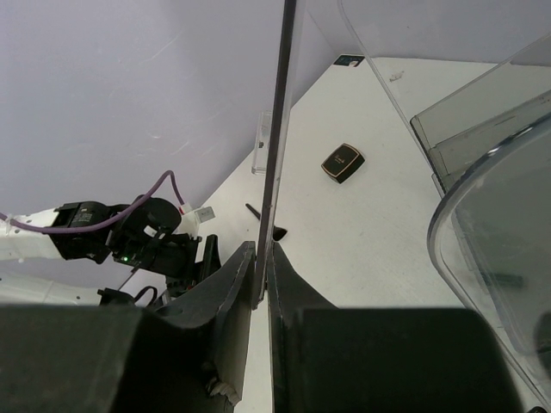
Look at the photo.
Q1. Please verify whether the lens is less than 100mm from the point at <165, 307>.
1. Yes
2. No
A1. 1

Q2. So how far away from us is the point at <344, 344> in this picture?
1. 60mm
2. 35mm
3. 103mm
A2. 2

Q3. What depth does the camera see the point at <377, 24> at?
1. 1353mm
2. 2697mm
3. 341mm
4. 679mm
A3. 4

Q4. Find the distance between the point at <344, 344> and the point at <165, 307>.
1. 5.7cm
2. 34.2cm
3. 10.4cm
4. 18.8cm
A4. 1

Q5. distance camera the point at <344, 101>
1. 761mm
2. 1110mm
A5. 1

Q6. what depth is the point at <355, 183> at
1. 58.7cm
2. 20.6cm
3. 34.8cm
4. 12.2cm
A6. 1

